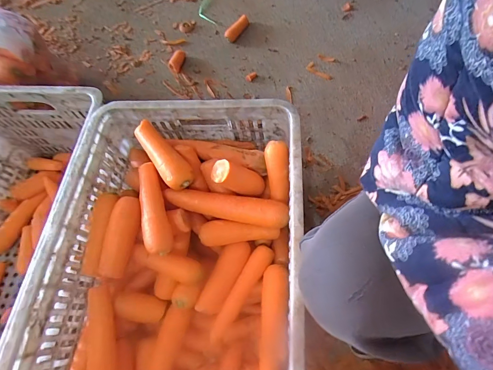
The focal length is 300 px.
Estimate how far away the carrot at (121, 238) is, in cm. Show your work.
Endpoints: (132, 196), (107, 278)
True size ≈ 13.2 cm
Size in the image = √((132 - 107)² + (278 - 196)²) = 86 px
Depth = focal length × true size / size in the image = 300 × 13.2 / 86 = 46.0 cm
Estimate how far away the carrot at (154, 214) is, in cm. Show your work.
Endpoints: (147, 162), (160, 254)
True size ≈ 14.8 cm
Size in the image = √((160 - 147)² + (254 - 162)²) = 93 px
Depth = focal length × true size / size in the image = 300 × 14.8 / 93 = 47.7 cm
